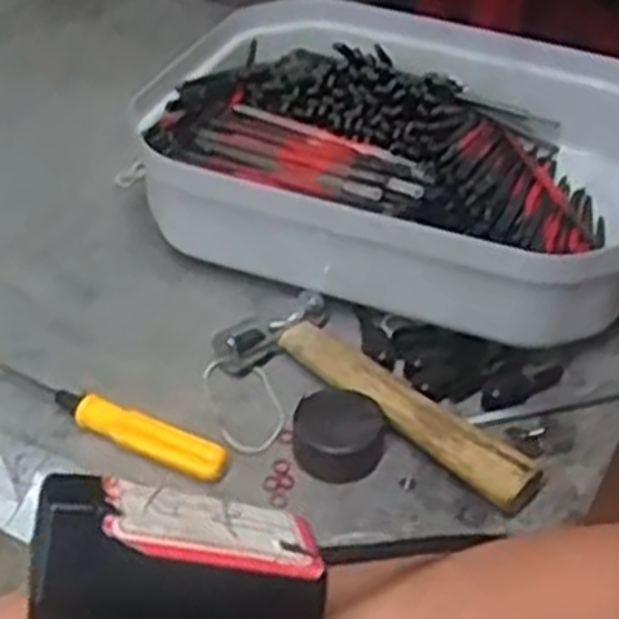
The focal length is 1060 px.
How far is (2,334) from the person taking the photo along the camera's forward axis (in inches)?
20.41

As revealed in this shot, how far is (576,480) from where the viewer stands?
1.475 ft

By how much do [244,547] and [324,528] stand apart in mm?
179

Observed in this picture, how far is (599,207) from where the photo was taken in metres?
0.648

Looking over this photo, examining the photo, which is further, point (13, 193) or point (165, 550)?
point (13, 193)

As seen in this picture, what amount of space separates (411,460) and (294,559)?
0.210 m

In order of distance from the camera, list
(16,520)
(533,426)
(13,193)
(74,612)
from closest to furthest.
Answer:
(74,612)
(16,520)
(533,426)
(13,193)

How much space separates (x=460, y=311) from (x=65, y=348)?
0.621 ft

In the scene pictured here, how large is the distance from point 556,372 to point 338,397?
107 mm

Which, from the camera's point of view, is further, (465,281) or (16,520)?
(465,281)

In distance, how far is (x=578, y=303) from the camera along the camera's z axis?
478 millimetres

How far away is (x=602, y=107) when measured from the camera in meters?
0.639

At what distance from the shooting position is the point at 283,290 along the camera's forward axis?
1.755ft

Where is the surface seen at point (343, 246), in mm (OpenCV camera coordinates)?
(16, -30, 496)

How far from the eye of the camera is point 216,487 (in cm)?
44.2

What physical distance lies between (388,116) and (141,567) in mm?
366

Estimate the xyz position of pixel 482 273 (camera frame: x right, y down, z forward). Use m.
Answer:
(0.078, -0.016, 0.473)

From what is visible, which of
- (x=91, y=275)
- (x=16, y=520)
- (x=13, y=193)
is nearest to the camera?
(x=16, y=520)

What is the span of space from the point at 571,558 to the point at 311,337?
0.734 ft

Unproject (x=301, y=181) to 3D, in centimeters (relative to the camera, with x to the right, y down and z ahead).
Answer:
(-0.4, -6.3, 52.2)

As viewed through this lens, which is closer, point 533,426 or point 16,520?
point 16,520

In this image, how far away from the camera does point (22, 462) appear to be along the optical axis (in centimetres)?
45.1

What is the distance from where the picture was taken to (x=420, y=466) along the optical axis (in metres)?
0.457
